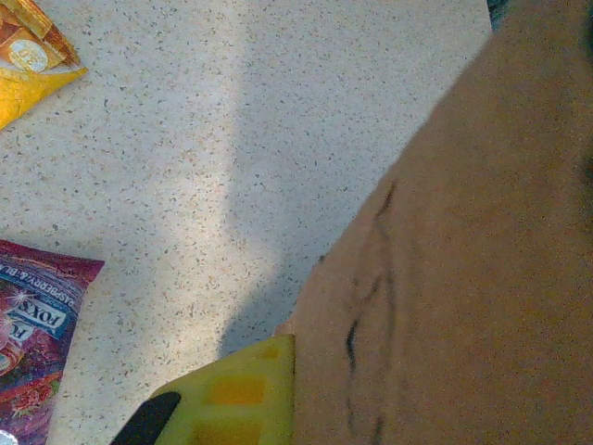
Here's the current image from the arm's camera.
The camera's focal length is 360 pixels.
The purple packet at pixel (x=37, y=324) or the table at pixel (x=232, y=139): which one is nearer the camera? Answer in JSON. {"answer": "purple packet"}
Give me the range from the camera to the surface at (x=332, y=101). [inches] Answer in JSON. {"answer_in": 15.9}
is the camera less than 20 inches away from the yellow packet at pixel (x=32, y=56)
Answer in JSON. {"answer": true}
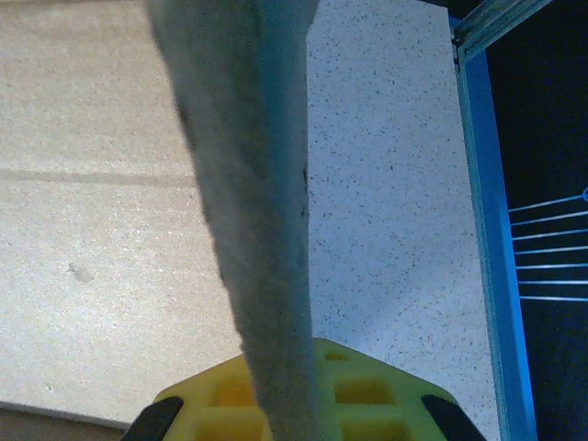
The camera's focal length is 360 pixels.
The surface at (x=480, y=152) or the surface at (x=25, y=95): which one is nearer the camera? Answer in JSON. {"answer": "surface at (x=25, y=95)"}
Give me the range from the camera to the surface at (x=80, y=330). [inches] Answer in JSON. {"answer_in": 11.2}
is the camera less than 9 inches away from the surface at (x=447, y=95)
Answer in JSON. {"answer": false}
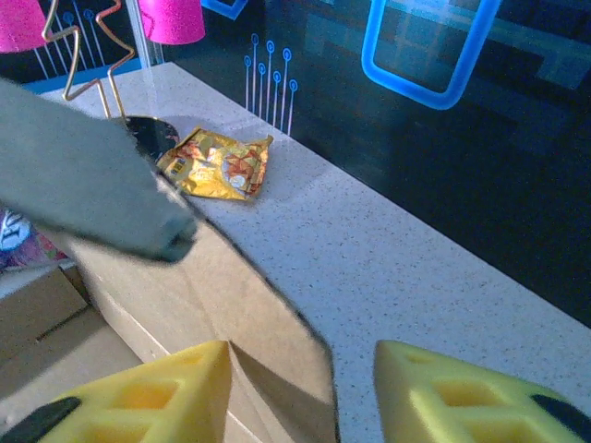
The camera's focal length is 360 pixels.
The surface at (x=399, y=56) or the packet at pixel (x=217, y=166): which one is nearer the camera? Answer in JSON. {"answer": "surface at (x=399, y=56)"}
Give me the range from the camera to the surface at (x=391, y=265). [inches] Answer in JSON. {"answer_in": 16.4}
is the camera less than 1.1 inches away from the surface at (x=307, y=343)
Answer in JSON. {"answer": false}
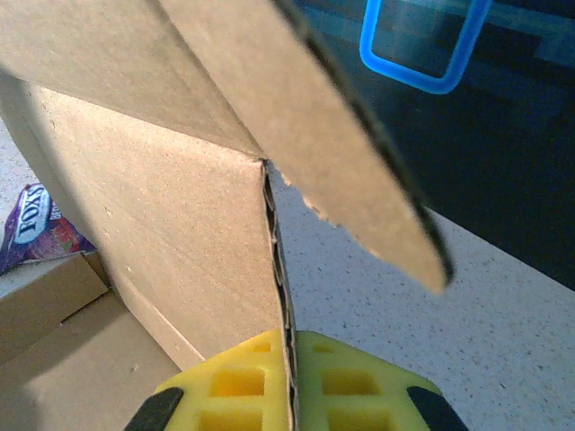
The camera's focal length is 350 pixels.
The surface at (x=515, y=338) or the surface at (x=440, y=125): which one is nearer the camera? Answer in JSON. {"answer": "surface at (x=515, y=338)"}
Give me the range from the camera to the surface at (x=544, y=74). [inches] Answer in JSON. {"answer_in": 12.4}
is the camera less than 30 inches away from the surface at (x=545, y=250)
Answer in JSON. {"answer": true}
